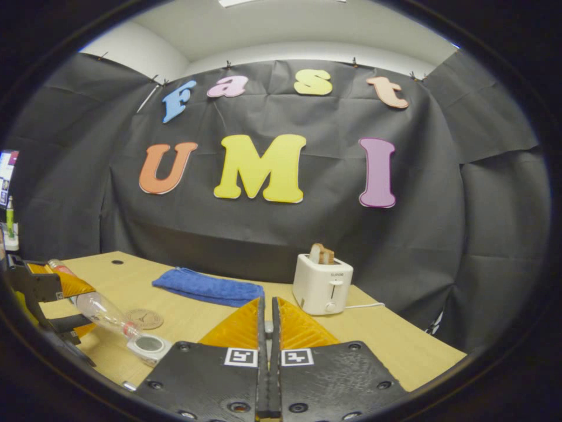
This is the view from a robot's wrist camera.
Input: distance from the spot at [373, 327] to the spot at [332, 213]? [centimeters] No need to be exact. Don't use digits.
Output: Forty-five centimetres
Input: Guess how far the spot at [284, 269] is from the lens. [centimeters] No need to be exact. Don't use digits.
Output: Sixty-eight centimetres
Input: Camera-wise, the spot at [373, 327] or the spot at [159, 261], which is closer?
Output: The spot at [373, 327]
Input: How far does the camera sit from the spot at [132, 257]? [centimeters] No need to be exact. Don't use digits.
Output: Sixty-eight centimetres
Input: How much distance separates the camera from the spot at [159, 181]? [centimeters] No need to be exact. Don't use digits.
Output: Seventy-five centimetres
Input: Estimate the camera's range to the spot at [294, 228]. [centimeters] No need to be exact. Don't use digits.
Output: Sixty-eight centimetres
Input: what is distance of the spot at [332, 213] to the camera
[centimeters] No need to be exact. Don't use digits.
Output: Sixty-six centimetres
